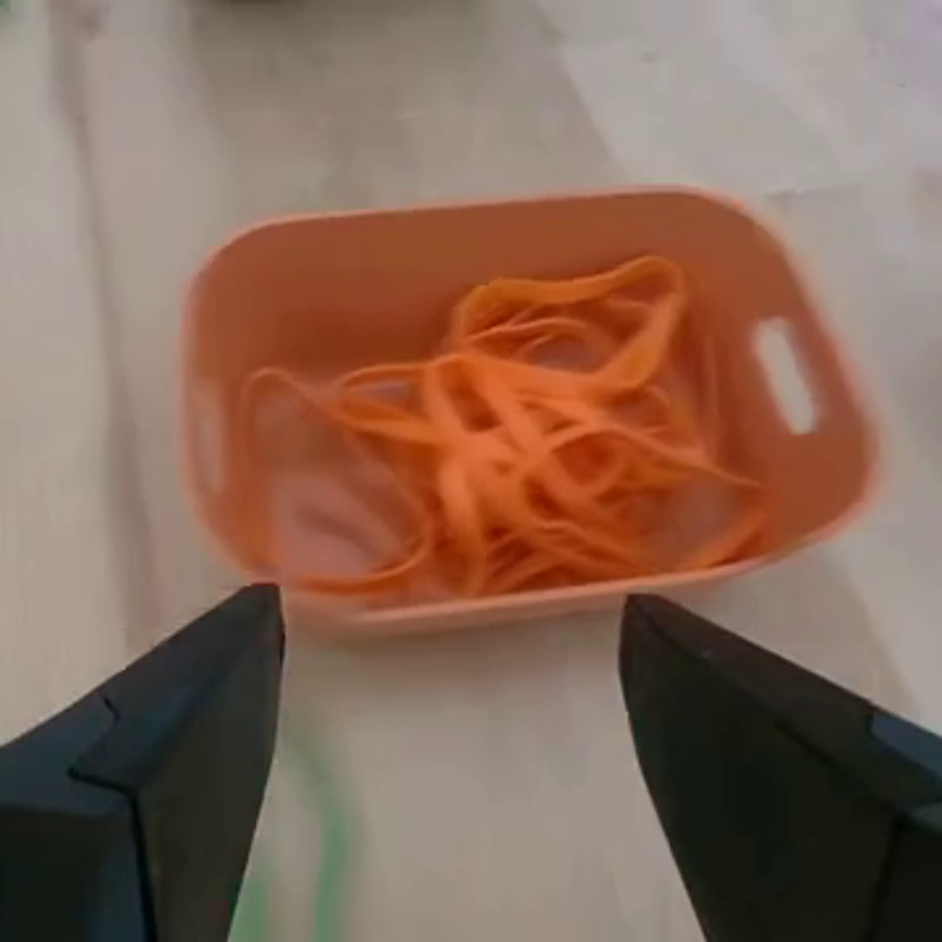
Along the approach vector, what's the offset from the TCP to the orange basket located at (323, 289) in inches? -> 5.4 inches
In the wrist image, what vertical offset does the orange basket located at (323, 289) have from the end effector's pointing axis in inches? -> Up 0.9 inches
The orange basket located at (323, 289), relative to the gripper: left side or right side? -> Left
